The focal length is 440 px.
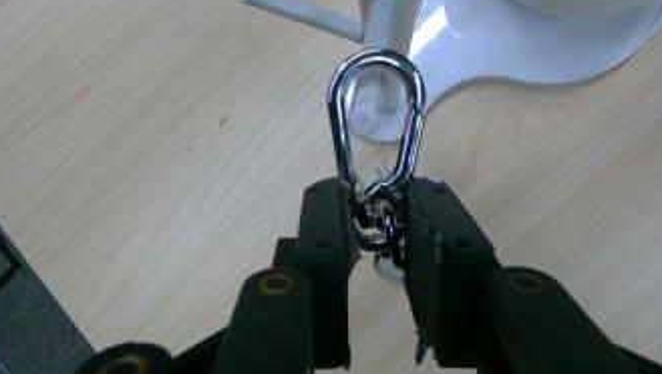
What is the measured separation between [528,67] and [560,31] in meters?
0.033

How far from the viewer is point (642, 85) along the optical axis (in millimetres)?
295

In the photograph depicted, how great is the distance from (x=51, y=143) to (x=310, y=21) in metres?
0.280

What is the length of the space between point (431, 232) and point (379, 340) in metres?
0.247

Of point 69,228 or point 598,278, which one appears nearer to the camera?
point 598,278

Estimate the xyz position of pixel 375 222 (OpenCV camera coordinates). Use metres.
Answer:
(0.011, 0.009, 0.111)

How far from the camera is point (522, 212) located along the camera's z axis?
0.301 m

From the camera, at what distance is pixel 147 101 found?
0.338m

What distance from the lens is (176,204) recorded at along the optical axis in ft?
1.090

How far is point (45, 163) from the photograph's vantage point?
0.347m

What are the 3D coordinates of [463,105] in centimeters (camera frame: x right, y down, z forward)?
(9.5, -5.8, 30.9)

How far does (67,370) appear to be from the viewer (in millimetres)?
1096

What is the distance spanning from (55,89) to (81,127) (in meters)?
0.039

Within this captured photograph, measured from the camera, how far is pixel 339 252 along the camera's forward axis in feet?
0.255

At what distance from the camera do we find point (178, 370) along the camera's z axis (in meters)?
0.061

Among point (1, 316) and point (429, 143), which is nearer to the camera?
point (429, 143)

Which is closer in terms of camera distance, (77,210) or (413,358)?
(413,358)
